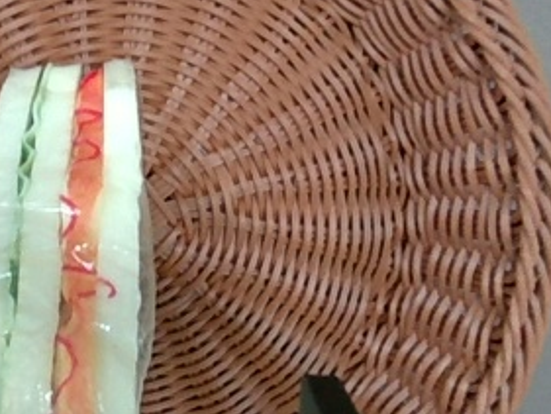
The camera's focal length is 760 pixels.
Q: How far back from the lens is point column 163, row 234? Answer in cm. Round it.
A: Approx. 29 centimeters
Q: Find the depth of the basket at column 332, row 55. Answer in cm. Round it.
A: Approx. 29 centimeters
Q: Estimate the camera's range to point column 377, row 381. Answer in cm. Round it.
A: Approx. 31 centimeters
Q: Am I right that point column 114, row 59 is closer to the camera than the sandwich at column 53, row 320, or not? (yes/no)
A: No
